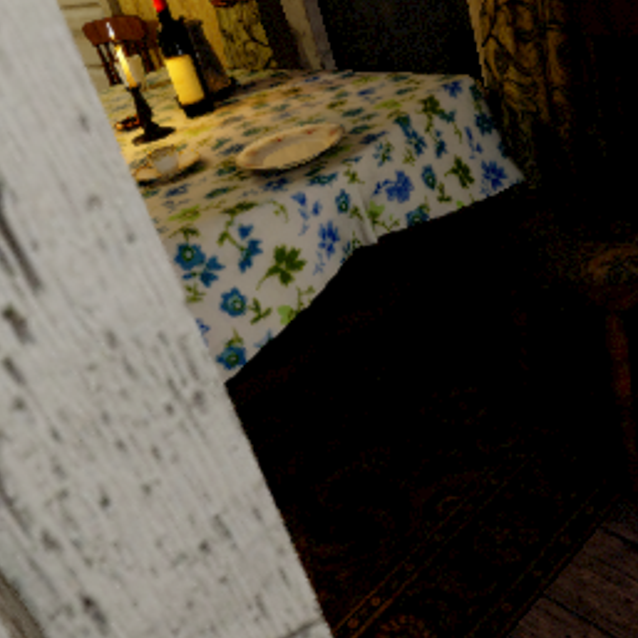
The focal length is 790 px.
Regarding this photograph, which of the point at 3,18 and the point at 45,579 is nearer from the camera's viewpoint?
the point at 3,18

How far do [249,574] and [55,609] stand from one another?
121mm

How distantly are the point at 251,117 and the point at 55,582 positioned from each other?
2269mm

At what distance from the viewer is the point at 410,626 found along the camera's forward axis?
1.84 m

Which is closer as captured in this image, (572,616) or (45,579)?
(45,579)

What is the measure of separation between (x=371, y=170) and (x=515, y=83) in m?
0.54

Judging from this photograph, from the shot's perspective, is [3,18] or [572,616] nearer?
[3,18]

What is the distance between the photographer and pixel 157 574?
489mm

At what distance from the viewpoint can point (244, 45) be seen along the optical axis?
10.4ft

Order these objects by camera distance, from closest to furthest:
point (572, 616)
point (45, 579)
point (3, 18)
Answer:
point (3, 18) < point (45, 579) < point (572, 616)

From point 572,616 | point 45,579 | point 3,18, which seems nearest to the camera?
point 3,18

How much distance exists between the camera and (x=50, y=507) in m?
0.44

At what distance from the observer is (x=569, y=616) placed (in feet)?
5.68

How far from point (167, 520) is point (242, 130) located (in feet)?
6.97

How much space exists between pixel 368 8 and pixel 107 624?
270cm

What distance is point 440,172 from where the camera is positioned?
2.18m

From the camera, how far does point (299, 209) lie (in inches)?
75.6

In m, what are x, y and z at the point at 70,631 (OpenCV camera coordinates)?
(-0.13, 0.16, 0.46)

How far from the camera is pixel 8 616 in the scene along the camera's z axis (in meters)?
0.40

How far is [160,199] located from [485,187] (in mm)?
916

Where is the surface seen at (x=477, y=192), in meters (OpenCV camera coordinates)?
(0.47, -0.38, 2.25)

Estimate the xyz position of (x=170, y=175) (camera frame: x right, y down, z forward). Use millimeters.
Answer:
(-394, -406, 2220)

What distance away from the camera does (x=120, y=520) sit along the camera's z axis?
18.3 inches
